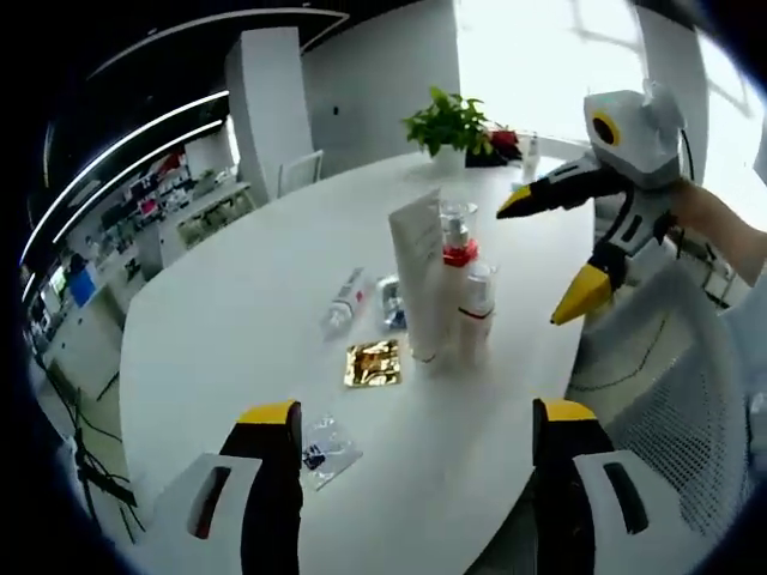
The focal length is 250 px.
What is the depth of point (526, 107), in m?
1.532
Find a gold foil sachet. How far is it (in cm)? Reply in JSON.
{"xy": [372, 362], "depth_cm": 29.0}
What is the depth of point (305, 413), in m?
0.241
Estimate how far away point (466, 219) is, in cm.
20.9
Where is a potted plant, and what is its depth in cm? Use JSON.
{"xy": [448, 128], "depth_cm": 79.8}
